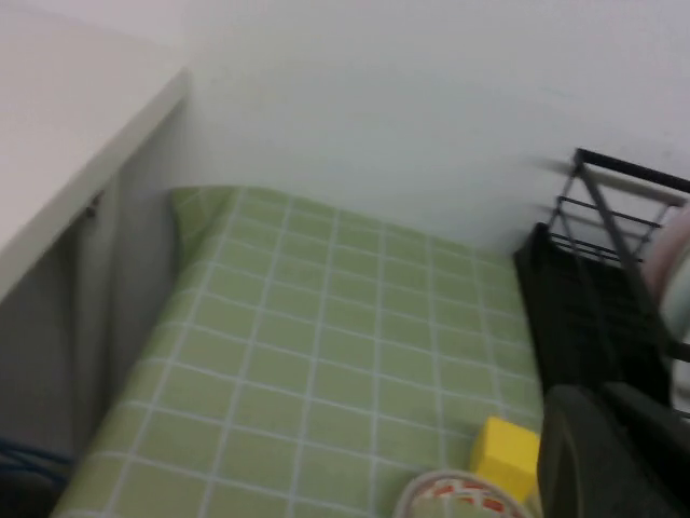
Query: Of the two, point x=25, y=471 and point x=414, y=325, which one is farther back?
Result: point x=25, y=471
Query: Depth to the grey cabinet near x=65, y=162, please. (in m) Just the number.
Result: 0.518
Query: Tell me the distance from the viewpoint to point x=439, y=111. (in m) Just the number.
Result: 0.673
Query: Is it point x=198, y=344 or point x=562, y=162 that's closer to the camera?
Result: point x=198, y=344
Query: Please verify whether the lens is less than 0.9 m from point x=619, y=100. Yes or no?
Result: yes
Query: please estimate depth for point x=325, y=330
(in m) Just the number.
Result: 0.577
